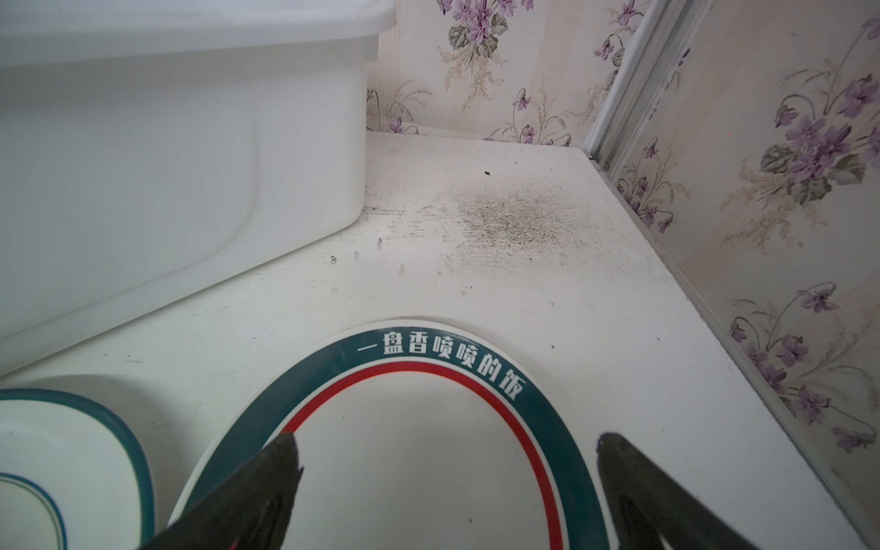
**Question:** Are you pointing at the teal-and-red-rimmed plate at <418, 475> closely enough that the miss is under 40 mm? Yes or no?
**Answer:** no

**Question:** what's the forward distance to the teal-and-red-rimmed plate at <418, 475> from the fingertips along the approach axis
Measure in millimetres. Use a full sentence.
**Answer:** Ignoring sideways offset, the teal-and-red-rimmed plate at <418, 475> is ahead of the fingertips along the gripper's axis by 36 mm.

